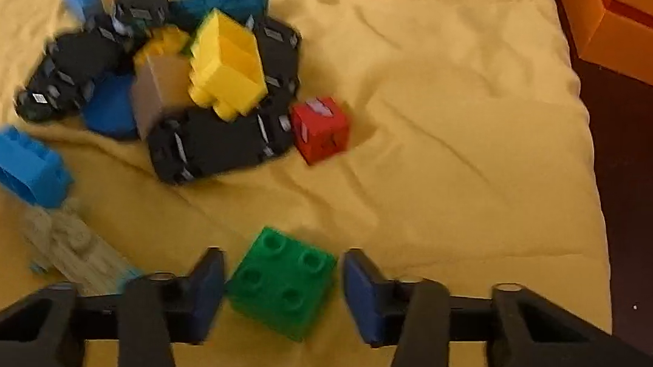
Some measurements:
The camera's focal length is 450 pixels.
1. If you swept your eyes down from the top edge of the picture, which of the red cube located at (320, 128) or the green brick located at (281, 282) would you come to first?
the red cube
2. When the green brick located at (281, 282) is pulled away from the toy dinosaur, which side of the green brick located at (281, 282) goes first, left or right?
right
3. If the arm carries something sideways from the red cube located at (320, 128) to the toy dinosaur, which direction does it move across the picture, right or left?
left
4. If a gripper meant to grasp the leftmost of the blue brick located at (24, 167) or the green brick located at (281, 282) in the image slipped onto the other one, which did it end up grasping?
the green brick
5. Seen by the camera, which item is not farther right, the red cube located at (320, 128) or the blue brick located at (24, 167)?
the blue brick
